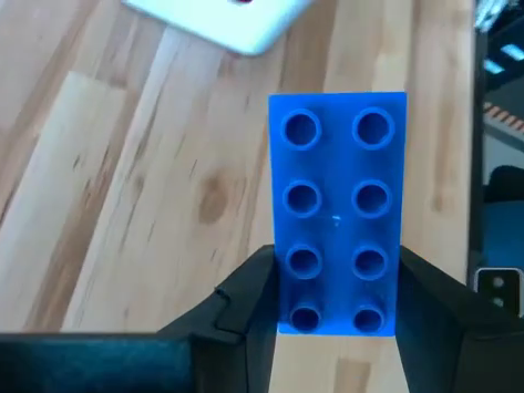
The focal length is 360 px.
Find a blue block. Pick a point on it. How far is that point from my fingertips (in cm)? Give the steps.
Where the fingertips would meet: at (334, 265), depth ~ 11.0 cm
Blue block: at (336, 132), depth ~ 8.3 cm
Forward = object depth - fingertip depth = 8.3 - 11.0 = -2.7 cm
Right of the fingertips ~ -0.2 cm
Down from the fingertips ~ -3.5 cm
Total distance = sqrt(forward**2 + right**2 + down**2) = sqrt((-2.7)**2 + (-0.2)**2 + (-3.5)**2) = 4.4 cm
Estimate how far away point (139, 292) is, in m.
0.212
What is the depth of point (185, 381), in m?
0.038
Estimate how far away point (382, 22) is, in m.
0.350
